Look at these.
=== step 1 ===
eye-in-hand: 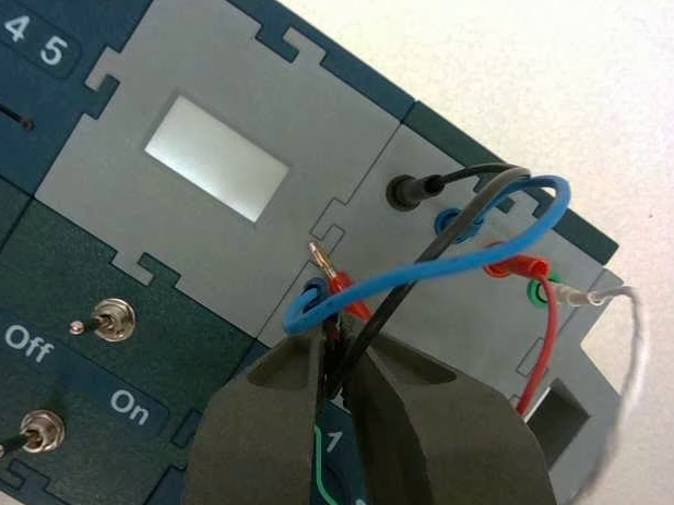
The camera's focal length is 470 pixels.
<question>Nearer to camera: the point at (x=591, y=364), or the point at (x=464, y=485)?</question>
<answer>The point at (x=464, y=485)</answer>
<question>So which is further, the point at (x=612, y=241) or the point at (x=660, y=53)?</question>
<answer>The point at (x=660, y=53)</answer>
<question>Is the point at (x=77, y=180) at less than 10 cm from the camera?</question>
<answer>No</answer>
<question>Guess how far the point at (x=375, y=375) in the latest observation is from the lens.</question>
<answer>About 9.8 cm</answer>
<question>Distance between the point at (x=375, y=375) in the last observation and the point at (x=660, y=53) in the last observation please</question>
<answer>About 28.1 cm</answer>
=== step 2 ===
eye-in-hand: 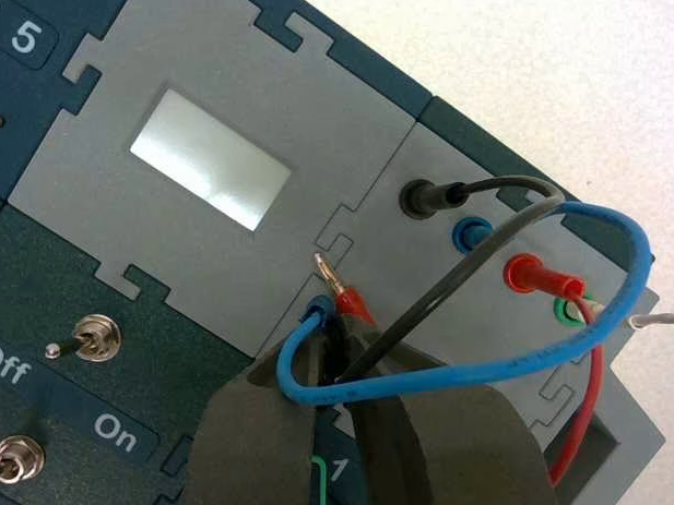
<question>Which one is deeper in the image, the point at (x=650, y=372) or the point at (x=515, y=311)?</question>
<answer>The point at (x=650, y=372)</answer>
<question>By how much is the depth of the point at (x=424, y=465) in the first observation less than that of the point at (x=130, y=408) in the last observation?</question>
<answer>8.9 cm</answer>
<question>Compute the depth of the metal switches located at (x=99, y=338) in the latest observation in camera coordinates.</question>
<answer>About 15.2 cm</answer>
